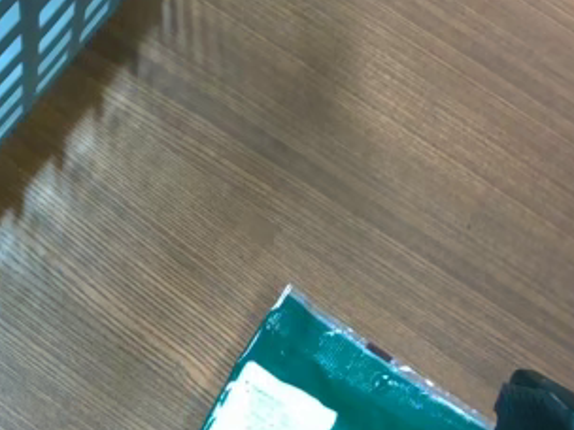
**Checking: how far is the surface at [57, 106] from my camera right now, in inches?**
13.1

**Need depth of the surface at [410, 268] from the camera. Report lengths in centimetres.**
36.8

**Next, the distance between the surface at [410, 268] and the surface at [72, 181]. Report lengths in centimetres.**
19.8

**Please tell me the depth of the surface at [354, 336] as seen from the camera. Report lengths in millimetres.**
341

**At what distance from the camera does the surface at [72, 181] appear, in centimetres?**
32.4

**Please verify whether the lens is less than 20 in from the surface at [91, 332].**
Yep.

